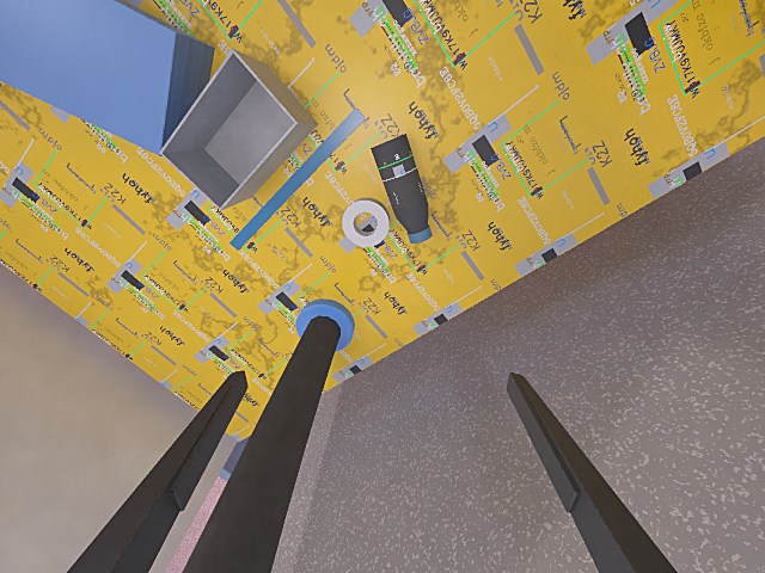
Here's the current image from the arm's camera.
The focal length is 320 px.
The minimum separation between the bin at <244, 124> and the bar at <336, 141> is 18 millimeters.
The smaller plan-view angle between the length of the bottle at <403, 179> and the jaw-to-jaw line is 68°.
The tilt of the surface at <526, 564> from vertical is 0°.
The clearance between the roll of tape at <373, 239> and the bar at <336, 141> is 59 millimeters.
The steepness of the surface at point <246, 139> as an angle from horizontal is 0°.
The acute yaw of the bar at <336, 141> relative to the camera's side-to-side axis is 42°.
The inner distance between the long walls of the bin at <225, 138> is 75 millimeters.
